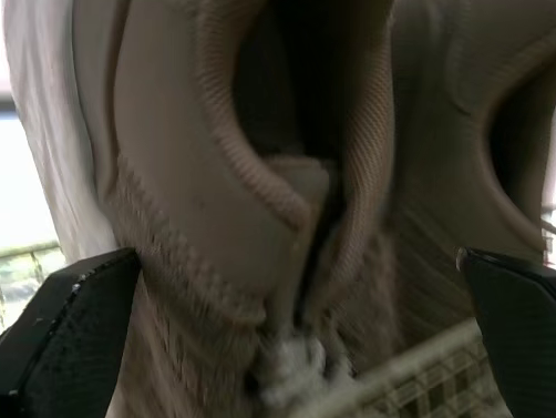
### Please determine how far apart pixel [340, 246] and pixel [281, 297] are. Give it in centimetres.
roughly 1.5 centimetres

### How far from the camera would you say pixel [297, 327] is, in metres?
roughly 0.095 metres

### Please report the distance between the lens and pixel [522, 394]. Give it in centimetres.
roughly 8.0 centimetres

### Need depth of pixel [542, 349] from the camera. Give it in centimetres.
roughly 7.4 centimetres

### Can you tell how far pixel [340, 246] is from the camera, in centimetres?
roughly 8.3 centimetres

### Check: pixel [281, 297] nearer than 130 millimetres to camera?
yep

